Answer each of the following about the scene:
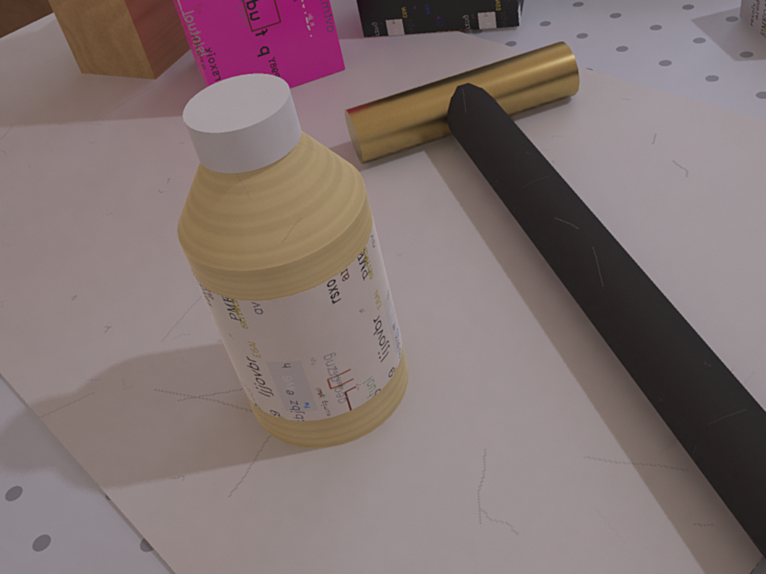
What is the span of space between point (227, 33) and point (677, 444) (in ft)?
1.018

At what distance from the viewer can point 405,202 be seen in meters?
0.384

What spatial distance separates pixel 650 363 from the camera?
0.871 feet

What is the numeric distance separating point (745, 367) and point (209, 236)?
0.587 ft

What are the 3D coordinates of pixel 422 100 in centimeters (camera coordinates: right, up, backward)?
(1.8, 8.7, -39.9)

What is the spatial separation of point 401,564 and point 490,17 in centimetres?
33.5

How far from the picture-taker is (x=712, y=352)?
0.865 feet

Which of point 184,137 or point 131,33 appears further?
point 131,33

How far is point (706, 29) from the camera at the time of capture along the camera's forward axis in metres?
0.451

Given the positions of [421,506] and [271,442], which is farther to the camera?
[271,442]

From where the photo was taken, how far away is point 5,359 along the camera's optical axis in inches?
13.95

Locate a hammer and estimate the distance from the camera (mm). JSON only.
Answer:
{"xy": [586, 260], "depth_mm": 301}

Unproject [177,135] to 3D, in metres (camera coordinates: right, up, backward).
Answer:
(-0.111, 0.082, -0.466)

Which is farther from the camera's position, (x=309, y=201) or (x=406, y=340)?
(x=406, y=340)

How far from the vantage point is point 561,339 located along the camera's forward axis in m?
0.308

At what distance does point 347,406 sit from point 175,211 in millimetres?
176

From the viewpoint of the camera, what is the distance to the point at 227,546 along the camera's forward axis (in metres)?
0.269

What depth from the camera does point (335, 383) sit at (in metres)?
0.271
